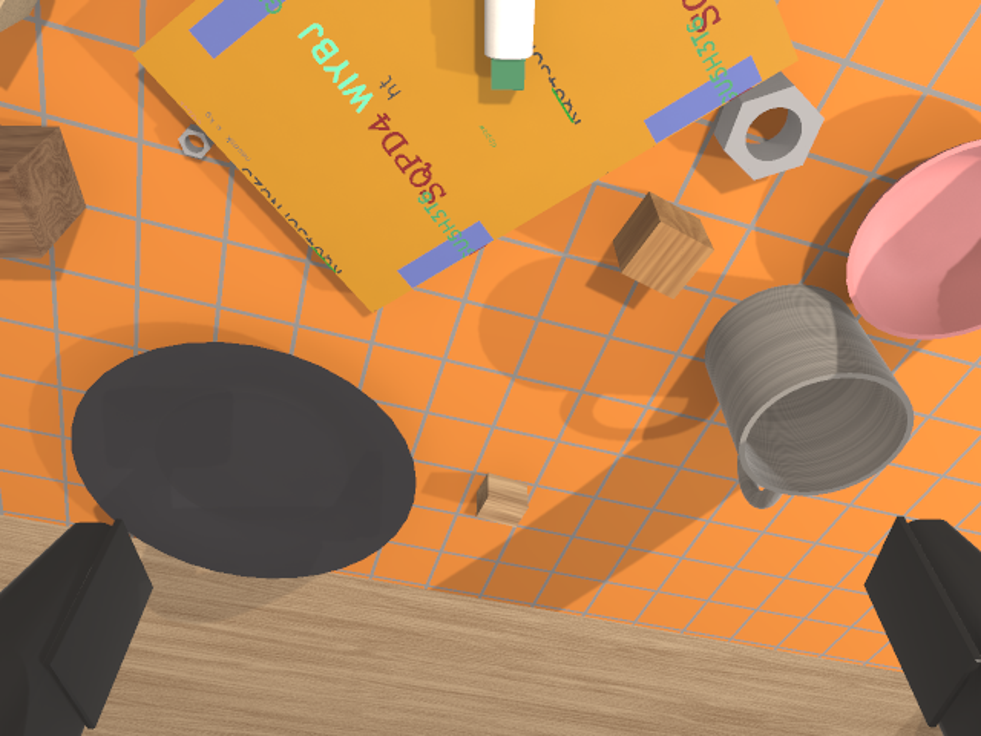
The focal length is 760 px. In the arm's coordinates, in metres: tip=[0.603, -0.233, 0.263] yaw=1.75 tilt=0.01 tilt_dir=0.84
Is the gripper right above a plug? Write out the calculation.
Plug: pixel (508, 40)
Going straight down, the gripper lands at: (492, 38)
Error right in the image ≈ 0.006 m
Error up in the image ≈ -0.001 m
Image right, in the arm's axes = (cos(yaw), sin(yaw)) = (cos(1.75), sin(1.75)) = (-0.178, 0.984)
Image up, in the arm's axes = (-sin(yaw), cos(yaw)) = (-0.984, -0.178)
Move = error right · image right + error up · image up = 0.006 · (-0.178, 0.984) + (-0.001) · (-0.984, -0.178) = (0.000, 0.006) m
Target = tip + move = (0.603, -0.233) + (0.000, 0.006) = (0.603, -0.227) m
Distance to move = √(0.000² + 0.006²) = 0.006 m
Lined up (within 0.02 m)? 0.006 < 0.02, so yes
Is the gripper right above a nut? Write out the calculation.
Nut: pixel (779, 146)
Going straight down, the gripper lands at: (492, 38)
Error right in the image ≈ 0.134 m
Error up in the image ≈ -0.056 m
Image right, in the arm's axes = (cos(yaw), sin(yaw)) = (cos(1.75), sin(1.75)) = (-0.178, 0.984)
Image up, in the arm's axes = (-sin(yaw), cos(yaw)) = (-0.984, -0.178)
Move = error right · image right + error up · image up = 0.134 · (-0.178, 0.984) + (-0.056) · (-0.984, -0.178) = (0.031, 0.142) m
Target = tip + move = (0.603, -0.233) + (0.031, 0.142) = (0.634, -0.091) m
Distance to move = √(0.031² + 0.142²) = 0.145 m
Lined up (within 0.02 m)? 0.145 ≥ 0.02, so no
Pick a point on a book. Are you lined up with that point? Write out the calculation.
Book: pixel (426, 120)
Going straight down, the gripper lands at: (492, 38)
Error right in the image ≈ -0.029 m
Error up in the image ≈ -0.038 m
Image right, in the arm's axes = (cos(yaw), sin(yaw)) = (cos(1.75), sin(1.75)) = (-0.178, 0.984)
Image up, in the arm's axes = (-sin(yaw), cos(yaw)) = (-0.984, -0.178)
Move = error right · image right + error up · image up = -0.029 · (-0.178, 0.984) + (-0.038) · (-0.984, -0.178) = (0.043, -0.022) m
Target = tip + move = (0.603, -0.233) + (0.043, -0.022) = (0.646, -0.255) m
Distance to move = √(0.043² + (-0.022)²) = 0.048 m
Lined up (within 0.02 m)? 0.048 ≥ 0.02, so no
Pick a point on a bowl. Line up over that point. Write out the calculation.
Bowl: pixel (923, 250)
Going straight down, the gripper lands at: (492, 38)
Error right in the image ≈ 0.225 m
Error up in the image ≈ -0.117 m
Image right, in the arm's axes = (cos(yaw), sin(yaw)) = (cos(1.75), sin(1.75)) = (-0.178, 0.984)
Image up, in the arm's axes = (-sin(yaw), cos(yaw)) = (-0.984, -0.178)
Move = error right · image right + error up · image up = 0.225 · (-0.178, 0.984) + (-0.117) · (-0.984, -0.178) = (0.075, 0.242) m
Target = tip + move = (0.603, -0.233) + (0.075, 0.242) = (0.678, 0.009) m
Distance to move = √(0.075² + 0.242²) = 0.253 m
Lined up already (within 0.02 m)? 0.253 ≥ 0.02, so no
